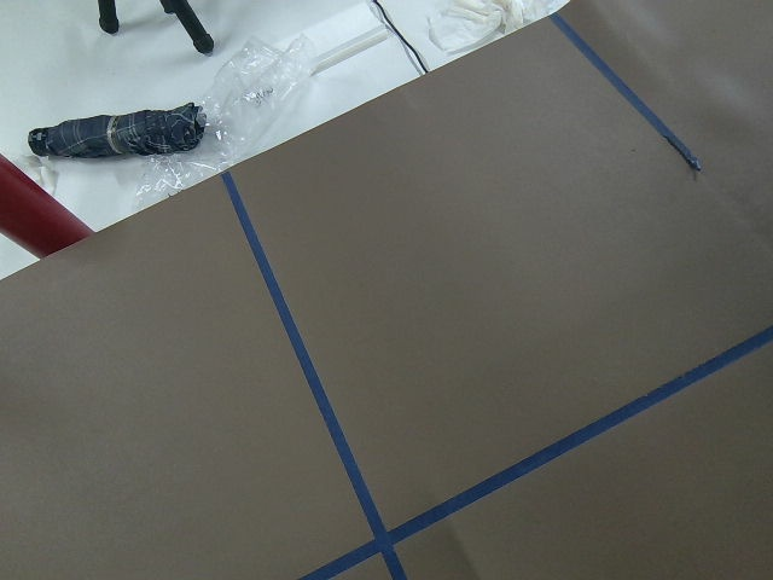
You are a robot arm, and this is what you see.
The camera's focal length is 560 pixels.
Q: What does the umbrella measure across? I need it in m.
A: Approximately 0.05 metres.
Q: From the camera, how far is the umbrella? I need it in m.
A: Approximately 0.71 metres.
